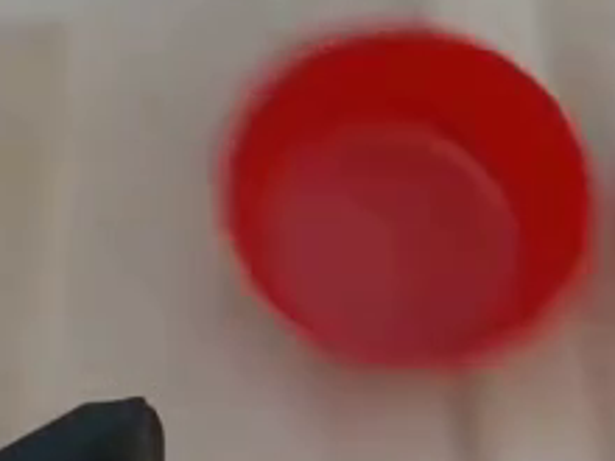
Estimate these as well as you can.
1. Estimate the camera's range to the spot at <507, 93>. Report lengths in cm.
About 30.4 centimeters.
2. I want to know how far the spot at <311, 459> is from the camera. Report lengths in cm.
The camera is 28.6 centimeters from the spot at <311, 459>.
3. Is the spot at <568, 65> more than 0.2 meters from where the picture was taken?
yes
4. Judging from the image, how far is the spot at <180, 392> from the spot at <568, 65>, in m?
~0.197 meters
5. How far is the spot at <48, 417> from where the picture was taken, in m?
It's roughly 0.285 meters from the lens.
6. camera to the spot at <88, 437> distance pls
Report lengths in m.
Looks like 0.089 meters.
